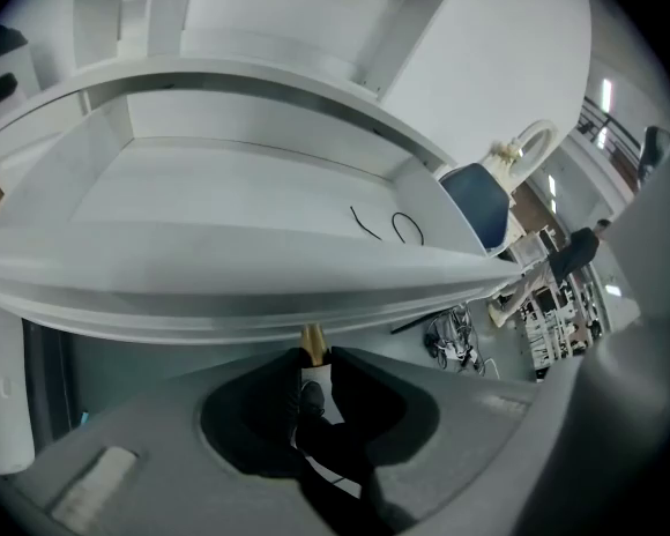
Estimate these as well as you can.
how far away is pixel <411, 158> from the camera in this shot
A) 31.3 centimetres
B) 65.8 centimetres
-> A) 31.3 centimetres
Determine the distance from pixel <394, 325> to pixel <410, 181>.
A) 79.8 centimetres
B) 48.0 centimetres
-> A) 79.8 centimetres
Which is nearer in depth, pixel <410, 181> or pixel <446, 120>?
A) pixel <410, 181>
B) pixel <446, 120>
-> A) pixel <410, 181>
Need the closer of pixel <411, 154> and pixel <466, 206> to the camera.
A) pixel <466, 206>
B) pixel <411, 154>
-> B) pixel <411, 154>
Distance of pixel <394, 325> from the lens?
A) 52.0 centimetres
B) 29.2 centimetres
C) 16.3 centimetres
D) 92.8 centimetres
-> D) 92.8 centimetres
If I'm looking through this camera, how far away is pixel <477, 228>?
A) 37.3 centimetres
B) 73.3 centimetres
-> B) 73.3 centimetres
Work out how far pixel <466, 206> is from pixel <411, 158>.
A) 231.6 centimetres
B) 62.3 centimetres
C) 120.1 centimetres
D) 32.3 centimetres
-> B) 62.3 centimetres
